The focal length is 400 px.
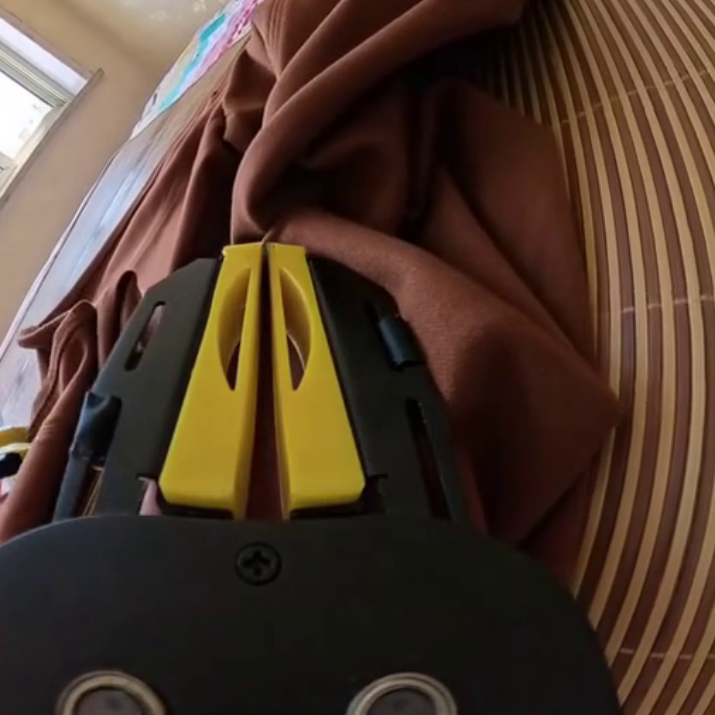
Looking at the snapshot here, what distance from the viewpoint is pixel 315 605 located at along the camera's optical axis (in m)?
0.05

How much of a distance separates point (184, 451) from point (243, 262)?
0.06m

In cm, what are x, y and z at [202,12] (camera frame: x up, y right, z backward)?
(125.7, -51.0, -99.9)

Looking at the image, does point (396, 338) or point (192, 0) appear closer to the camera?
point (396, 338)

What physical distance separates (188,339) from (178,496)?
1.36 inches

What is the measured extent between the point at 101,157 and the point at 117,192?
3.003 ft

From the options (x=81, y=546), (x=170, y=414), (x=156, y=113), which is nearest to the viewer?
(x=81, y=546)

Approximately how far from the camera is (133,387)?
70 millimetres

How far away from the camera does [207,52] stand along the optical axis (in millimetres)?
734

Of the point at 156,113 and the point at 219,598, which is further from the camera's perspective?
the point at 156,113

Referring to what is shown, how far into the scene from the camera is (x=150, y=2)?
0.95m

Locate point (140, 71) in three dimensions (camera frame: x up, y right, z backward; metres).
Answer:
(1.237, -0.912, -1.236)

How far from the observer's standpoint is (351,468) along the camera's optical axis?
0.232 feet

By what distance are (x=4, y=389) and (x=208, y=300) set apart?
780mm

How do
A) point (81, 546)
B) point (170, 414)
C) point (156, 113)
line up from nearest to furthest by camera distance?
1. point (81, 546)
2. point (170, 414)
3. point (156, 113)

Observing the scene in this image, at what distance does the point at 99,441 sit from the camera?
6.3 centimetres

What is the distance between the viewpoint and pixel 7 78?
96.2cm

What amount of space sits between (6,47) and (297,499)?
2.13m

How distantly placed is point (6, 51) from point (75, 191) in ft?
2.77

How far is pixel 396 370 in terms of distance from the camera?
3.39 inches

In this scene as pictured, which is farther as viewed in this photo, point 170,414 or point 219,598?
point 170,414

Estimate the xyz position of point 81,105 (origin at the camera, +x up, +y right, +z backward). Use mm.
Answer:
(980, -1081, -1086)

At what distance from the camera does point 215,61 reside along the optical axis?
0.57 meters
